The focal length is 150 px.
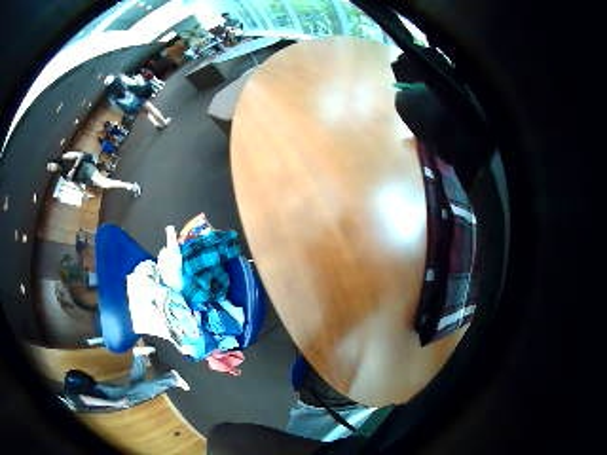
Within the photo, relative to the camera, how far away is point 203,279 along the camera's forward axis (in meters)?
0.426

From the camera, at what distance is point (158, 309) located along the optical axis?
0.378 metres

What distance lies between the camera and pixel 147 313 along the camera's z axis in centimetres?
38.8

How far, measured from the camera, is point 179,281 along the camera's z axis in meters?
0.418

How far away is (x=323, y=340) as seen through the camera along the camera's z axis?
10.8cm

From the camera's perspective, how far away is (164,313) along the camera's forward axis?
14.99 inches

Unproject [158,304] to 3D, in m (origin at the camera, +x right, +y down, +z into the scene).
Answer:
(-0.320, 0.230, 0.376)

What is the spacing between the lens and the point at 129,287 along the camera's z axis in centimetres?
40.8

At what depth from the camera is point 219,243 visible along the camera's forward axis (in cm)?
45.3

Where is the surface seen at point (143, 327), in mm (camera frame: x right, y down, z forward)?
(-448, 367, 398)

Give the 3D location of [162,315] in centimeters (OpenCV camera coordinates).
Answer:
(-31.9, 27.5, 38.2)

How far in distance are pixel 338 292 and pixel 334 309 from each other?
16 millimetres

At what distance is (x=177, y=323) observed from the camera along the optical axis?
0.400 meters
